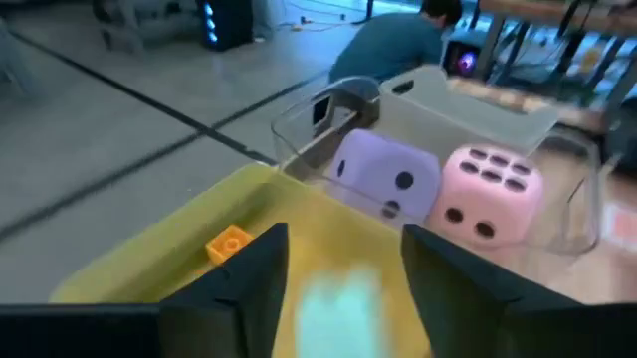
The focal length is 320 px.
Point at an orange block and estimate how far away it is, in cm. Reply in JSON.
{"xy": [230, 244], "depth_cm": 28.2}
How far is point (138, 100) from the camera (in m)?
2.281
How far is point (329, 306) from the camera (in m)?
0.267
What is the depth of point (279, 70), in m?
2.778
